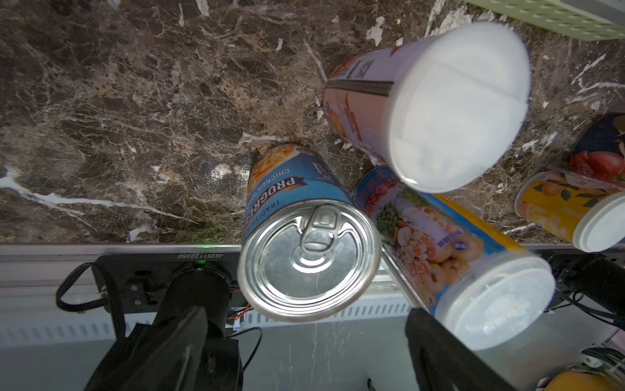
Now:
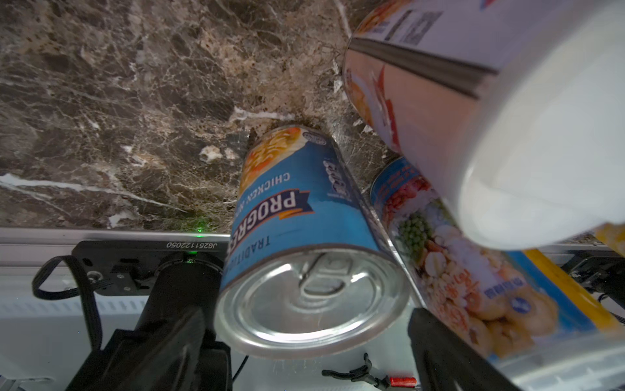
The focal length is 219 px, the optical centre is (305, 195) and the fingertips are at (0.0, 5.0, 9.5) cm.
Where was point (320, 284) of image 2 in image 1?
[316, 239]
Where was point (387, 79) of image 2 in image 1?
[349, 100]
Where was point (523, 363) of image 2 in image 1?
[464, 282]
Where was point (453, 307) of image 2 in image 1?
[419, 262]
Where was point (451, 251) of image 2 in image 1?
[414, 223]
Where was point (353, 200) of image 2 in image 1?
[334, 183]
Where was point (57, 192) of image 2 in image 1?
[89, 208]
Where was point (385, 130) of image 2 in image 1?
[353, 134]
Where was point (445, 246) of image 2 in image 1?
[409, 221]
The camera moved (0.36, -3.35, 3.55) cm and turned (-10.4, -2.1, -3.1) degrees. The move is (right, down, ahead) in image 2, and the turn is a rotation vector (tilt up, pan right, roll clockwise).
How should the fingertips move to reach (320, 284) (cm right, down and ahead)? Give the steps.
Match in image 1: (316, 239)
Lens distortion: small
Without the rotation = (316, 239) rotated by (10.4, 2.1, 3.1) degrees = (322, 199)
Disparity in y = 199 - 284 = -85 px
Pixels from centre = 199 - 195 = 4 px
Depth = (focal length · move down - pixels from centre · move ahead) / disparity = (219 · (-3.35) - 4 · 3.55) / (-85) = (-733.65 - 14.2) / (-85) = -747.85 / (-85) = 8.8 cm
Right of the camera ≈ 0.6 cm
Down from the camera ≈ 3.4 cm
Offset = (right, down, depth) - fingertips = (0.6, 3.4, 8.8) - (0.0, 5.0, 9.5) = (0.6, -1.6, -0.7) cm
Between the fingers? no
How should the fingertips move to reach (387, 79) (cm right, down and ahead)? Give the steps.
Match in image 1: (349, 100)
Lens distortion: small, but non-square pixels can throw off triangulation
Estimated depth ≈ 8.5 cm
Right of the camera ≈ 3.2 cm
Down from the camera ≈ -4.2 cm
Offset = (right, down, depth) - fingertips = (3.2, -4.2, 8.5) - (0.0, 5.0, 9.5) = (3.2, -9.2, -1.0) cm
Between the fingers? no
